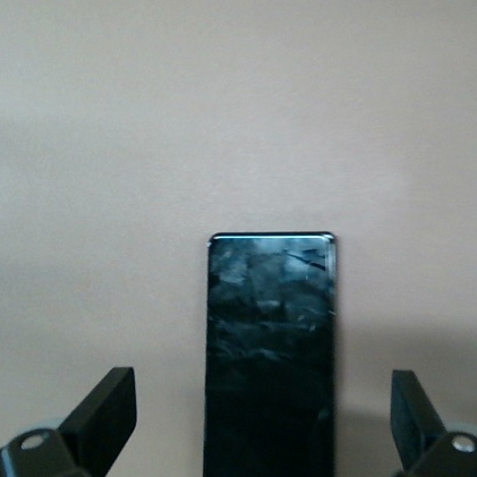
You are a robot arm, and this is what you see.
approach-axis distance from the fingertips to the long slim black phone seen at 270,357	6.9 centimetres.
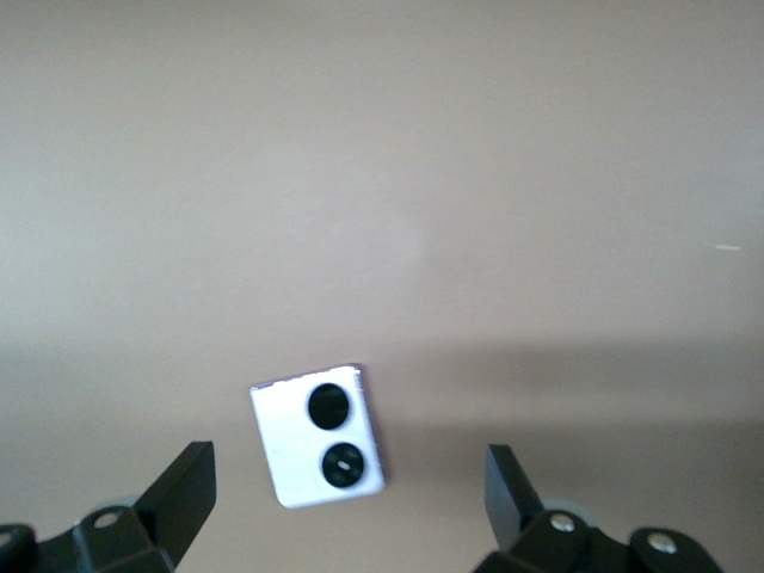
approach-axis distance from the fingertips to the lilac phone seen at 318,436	14.1 centimetres.
